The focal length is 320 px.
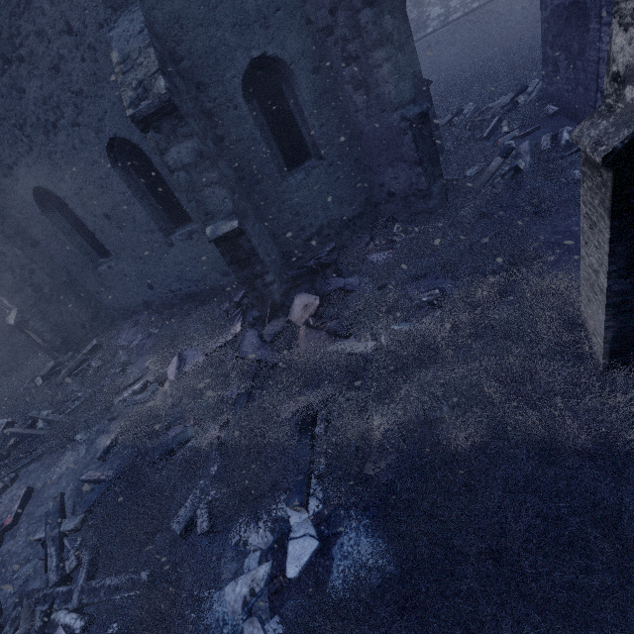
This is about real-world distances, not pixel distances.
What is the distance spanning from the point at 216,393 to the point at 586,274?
477 cm

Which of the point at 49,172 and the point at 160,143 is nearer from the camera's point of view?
the point at 160,143

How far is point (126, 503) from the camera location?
13.1ft

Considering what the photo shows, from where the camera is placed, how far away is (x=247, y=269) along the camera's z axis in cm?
556

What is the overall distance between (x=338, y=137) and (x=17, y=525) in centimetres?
881

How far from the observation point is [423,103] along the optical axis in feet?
18.8

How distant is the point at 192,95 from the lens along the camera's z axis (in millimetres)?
5262

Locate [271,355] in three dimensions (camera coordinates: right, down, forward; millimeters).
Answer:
(-739, 626, 5199)

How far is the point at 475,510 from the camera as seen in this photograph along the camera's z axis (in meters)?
2.56

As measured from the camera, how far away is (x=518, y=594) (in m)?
2.06

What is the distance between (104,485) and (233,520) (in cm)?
236

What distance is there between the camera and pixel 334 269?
6305mm

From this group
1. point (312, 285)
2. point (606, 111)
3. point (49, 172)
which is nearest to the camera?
point (606, 111)

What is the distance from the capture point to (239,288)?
754 centimetres

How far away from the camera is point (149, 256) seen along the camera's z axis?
7602 mm

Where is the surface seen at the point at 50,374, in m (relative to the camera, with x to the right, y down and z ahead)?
(-7.29, 1.58, 8.66)

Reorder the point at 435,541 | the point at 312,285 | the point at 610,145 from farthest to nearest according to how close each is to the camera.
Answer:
the point at 312,285 → the point at 435,541 → the point at 610,145

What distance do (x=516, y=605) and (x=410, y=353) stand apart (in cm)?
223

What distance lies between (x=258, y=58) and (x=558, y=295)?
5.96 metres

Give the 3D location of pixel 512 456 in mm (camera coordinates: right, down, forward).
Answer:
(1656, 1178, 2684)

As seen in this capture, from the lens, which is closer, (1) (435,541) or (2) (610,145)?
(2) (610,145)

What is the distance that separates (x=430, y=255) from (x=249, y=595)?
5.48 m

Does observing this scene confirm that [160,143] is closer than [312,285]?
Yes
